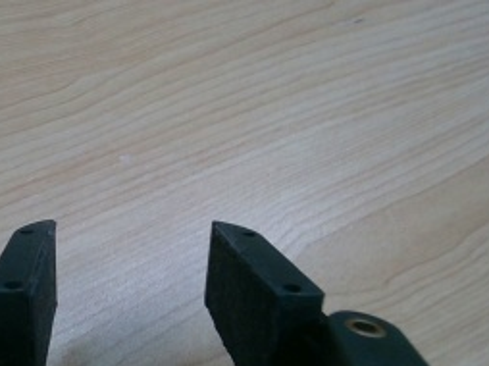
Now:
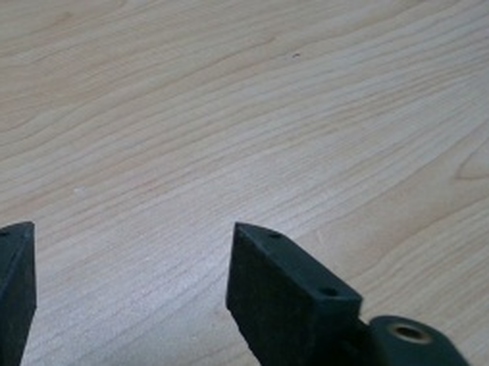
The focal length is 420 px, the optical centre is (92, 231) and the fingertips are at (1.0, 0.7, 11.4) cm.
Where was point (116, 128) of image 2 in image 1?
[163, 94]
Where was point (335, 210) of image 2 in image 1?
[406, 188]
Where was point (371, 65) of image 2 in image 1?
[445, 33]
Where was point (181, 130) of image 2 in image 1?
[235, 97]
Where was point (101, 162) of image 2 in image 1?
[148, 129]
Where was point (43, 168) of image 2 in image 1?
[86, 133]
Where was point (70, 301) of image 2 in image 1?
[116, 275]
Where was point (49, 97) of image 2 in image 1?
[91, 60]
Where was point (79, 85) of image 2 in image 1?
[124, 48]
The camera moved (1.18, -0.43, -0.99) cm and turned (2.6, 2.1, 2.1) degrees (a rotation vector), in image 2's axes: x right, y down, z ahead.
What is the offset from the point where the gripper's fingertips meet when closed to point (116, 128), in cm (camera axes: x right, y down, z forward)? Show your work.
In image 1: (163, 94)
Lens distortion: small
With the camera's turn undone = (163, 94) rotated by (-2.6, -2.1, -2.1) degrees = (142, 113)
Parallax in x = 142 − 116 = 26 px
Pixels from centre = 142 − 92 = 50 px
Depth = (focal length × move right − pixels from centre × move ahead) / parallax = (420 × 1.18 − 50 × (-0.99)) / 26 = (495.6 − (-49.5)) / 26 = 545.1 / 26 = 21.0 cm
Right of the camera = (x − centre x) × depth / focal length = (116 − 92) × 21.0 / 420 = 1.2 cm
Down from the camera = (y − centre y) × depth / focal length = (128 − 231) × 21.0 / 420 = -5.2 cm
Offset = (right, down, depth) − fingertips = (1.2, -5.2, 21.0) − (1.0, 0.7, 11.4) = (0.2, -5.9, 9.6) cm
Between the fingers? no
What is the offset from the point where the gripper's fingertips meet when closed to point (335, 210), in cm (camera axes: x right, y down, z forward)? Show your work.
In image 1: (406, 188)
Lens distortion: small
With the camera's turn undone = (406, 188) rotated by (-2.6, -2.1, -2.1) degrees = (380, 197)
Parallax in x = 380 − 335 = 45 px
Pixels from centre = 380 − 92 = 288 px
Depth = (focal length × move right − pixels from centre × move ahead) / parallax = (420 × 1.18 − 288 × (-0.99)) / 45 = (495.6 − (-285.12)) / 45 = 780.72 / 45 = 17.3 cm
Right of the camera = (x − centre x) × depth / focal length = (335 − 92) × 17.3 / 420 = 10.0 cm
Down from the camera = (y − centre y) × depth / focal length = (210 − 231) × 17.3 / 420 = -0.9 cm
Offset = (right, down, depth) − fingertips = (10.0, -0.9, 17.3) − (1.0, 0.7, 11.4) = (9.0, -1.6, 5.9) cm
Between the fingers? no
